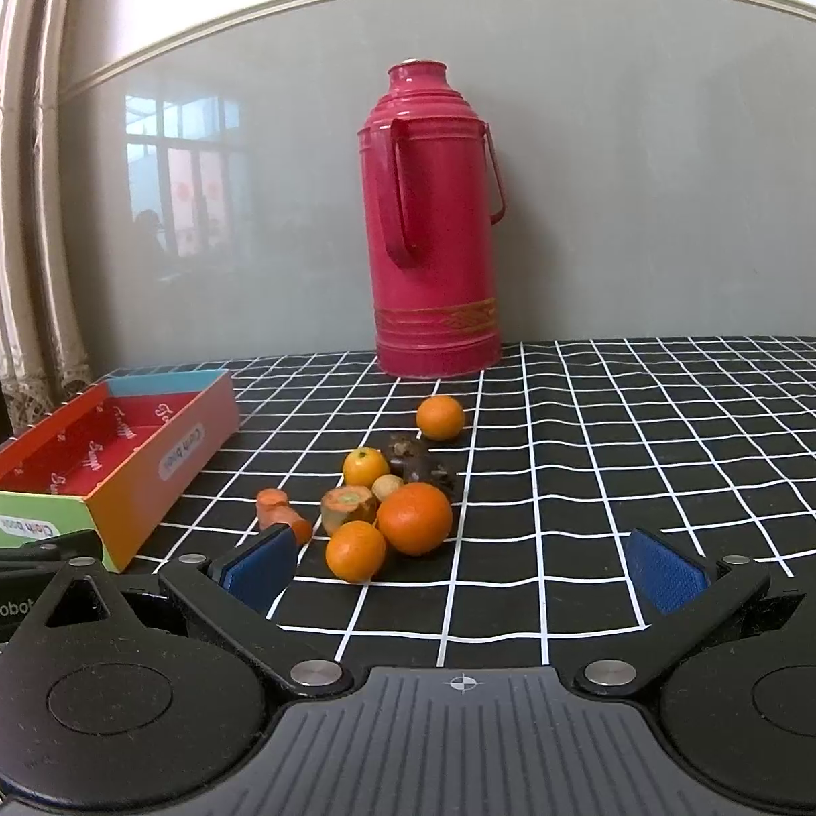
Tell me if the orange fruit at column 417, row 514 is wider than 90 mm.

no

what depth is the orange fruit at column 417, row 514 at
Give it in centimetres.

25.3 cm

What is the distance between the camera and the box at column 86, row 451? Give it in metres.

0.387 m

